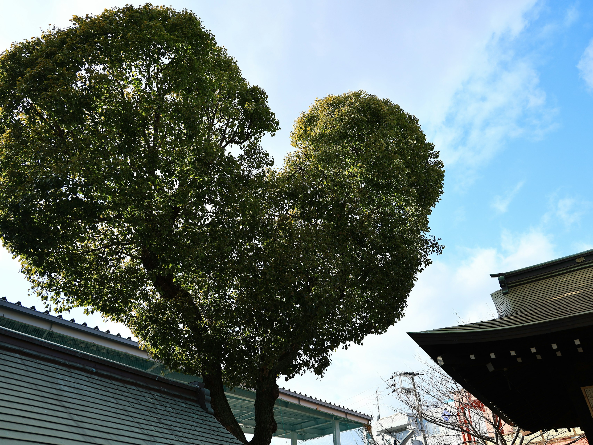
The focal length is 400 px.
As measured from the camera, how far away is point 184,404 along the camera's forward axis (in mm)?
8227

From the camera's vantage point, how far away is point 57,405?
5.62 m

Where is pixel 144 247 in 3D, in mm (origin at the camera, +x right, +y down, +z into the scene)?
(-3238, 533, 8479)

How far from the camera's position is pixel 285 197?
32.1 ft

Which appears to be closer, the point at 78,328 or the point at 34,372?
the point at 34,372

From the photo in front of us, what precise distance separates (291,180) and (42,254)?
5637mm

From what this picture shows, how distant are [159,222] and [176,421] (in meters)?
3.78

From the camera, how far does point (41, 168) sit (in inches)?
283

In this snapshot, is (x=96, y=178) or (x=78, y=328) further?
(x=78, y=328)

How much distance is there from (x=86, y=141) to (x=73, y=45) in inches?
83.8

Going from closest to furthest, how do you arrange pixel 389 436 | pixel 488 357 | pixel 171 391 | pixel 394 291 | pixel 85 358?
1. pixel 488 357
2. pixel 85 358
3. pixel 171 391
4. pixel 394 291
5. pixel 389 436

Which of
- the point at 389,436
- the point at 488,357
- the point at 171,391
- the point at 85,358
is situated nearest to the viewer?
the point at 488,357

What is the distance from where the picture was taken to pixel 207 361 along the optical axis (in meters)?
8.75

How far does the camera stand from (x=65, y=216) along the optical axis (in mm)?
7549

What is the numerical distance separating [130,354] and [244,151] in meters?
6.40

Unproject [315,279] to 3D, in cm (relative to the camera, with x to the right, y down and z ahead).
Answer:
(41, 124, 877)

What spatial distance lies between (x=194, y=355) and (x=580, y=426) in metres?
6.91

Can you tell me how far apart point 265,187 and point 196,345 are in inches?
153

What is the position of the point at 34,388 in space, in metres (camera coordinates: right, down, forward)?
(-3.77, 2.38, 5.65)

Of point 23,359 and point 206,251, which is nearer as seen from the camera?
point 23,359

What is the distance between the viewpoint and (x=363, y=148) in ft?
35.5

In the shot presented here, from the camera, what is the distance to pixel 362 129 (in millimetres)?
11503

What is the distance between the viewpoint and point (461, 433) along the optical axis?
2560cm
